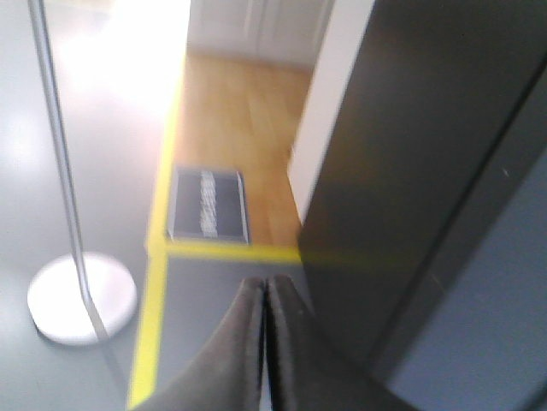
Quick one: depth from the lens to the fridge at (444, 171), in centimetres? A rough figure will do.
73 centimetres
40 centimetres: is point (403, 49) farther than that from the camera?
Yes
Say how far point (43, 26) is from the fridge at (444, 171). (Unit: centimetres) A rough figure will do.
74 centimetres
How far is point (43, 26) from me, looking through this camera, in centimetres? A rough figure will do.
75 centimetres
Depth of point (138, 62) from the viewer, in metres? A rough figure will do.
2.58 metres
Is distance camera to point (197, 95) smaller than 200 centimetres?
No
